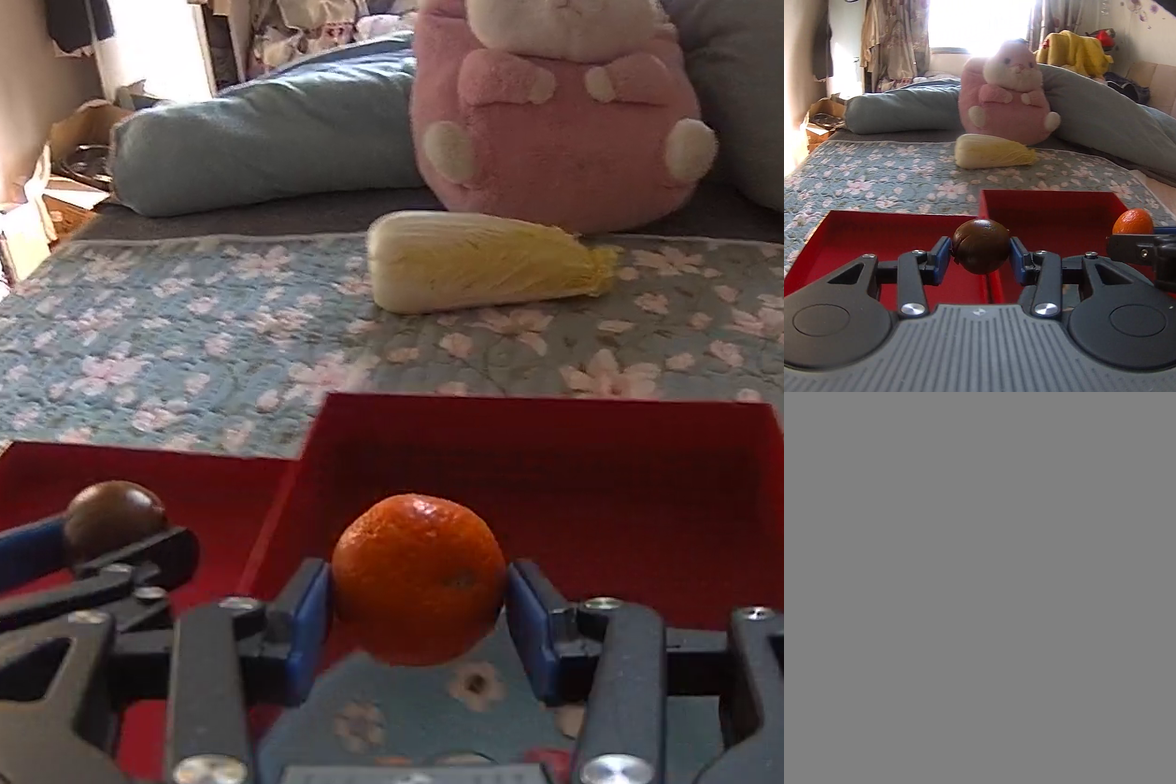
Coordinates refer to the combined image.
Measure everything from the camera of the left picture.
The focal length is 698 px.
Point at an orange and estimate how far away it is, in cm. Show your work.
Pixel: (417, 577)
Edges: (332, 579), (507, 579)
Size in pixels = 507 − 332 = 175 px
Real size ≈ 3.4 cm
Distance = focal length × real size / size in pixels = 698 × 3.4 / 175 = 13.6 cm
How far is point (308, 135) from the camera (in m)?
0.78
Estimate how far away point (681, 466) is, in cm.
34.4
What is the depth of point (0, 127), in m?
1.72
